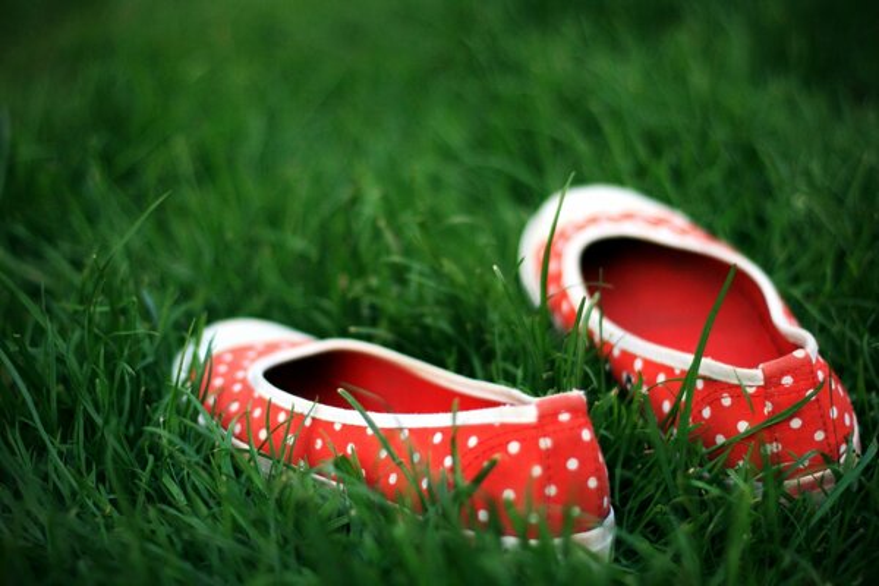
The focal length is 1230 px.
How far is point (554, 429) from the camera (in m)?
0.53
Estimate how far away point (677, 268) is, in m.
0.70
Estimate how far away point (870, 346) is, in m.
0.64
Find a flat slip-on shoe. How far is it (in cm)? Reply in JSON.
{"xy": [412, 428], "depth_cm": 55.6}
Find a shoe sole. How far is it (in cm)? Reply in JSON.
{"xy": [507, 541], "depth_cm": 53.0}
